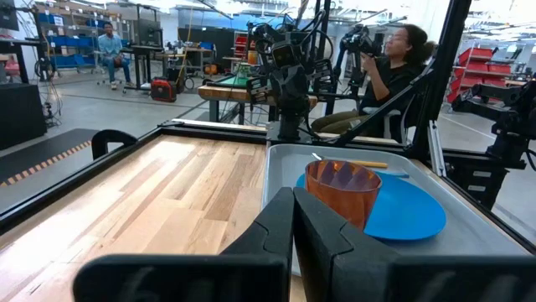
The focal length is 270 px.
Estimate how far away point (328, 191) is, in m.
0.30
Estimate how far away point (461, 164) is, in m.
0.74
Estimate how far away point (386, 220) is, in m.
0.44
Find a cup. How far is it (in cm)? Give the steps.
Location: (354, 180)
Opposite edges: (314, 161), (372, 205)
Size in the image = sqrt((372 - 314)^2 + (205 - 161)^2) = 73 px
True size ≈ 9.0 cm
Distance from the camera = focal length * true size / size in the image = 270 * 9.0 / 73 = 33.3 cm
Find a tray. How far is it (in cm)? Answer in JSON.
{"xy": [470, 236], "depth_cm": 41.7}
